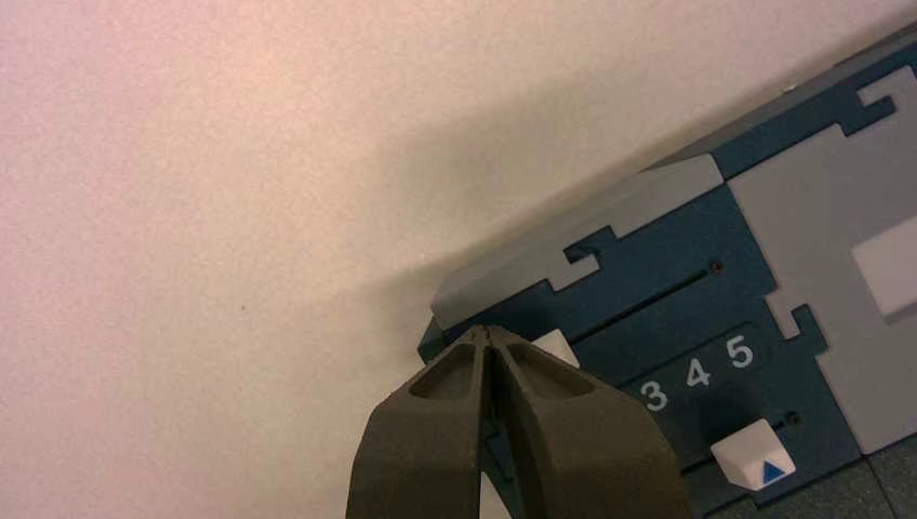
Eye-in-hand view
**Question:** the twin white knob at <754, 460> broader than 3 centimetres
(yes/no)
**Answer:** no

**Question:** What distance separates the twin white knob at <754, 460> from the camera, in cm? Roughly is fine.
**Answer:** About 14 centimetres from the camera.

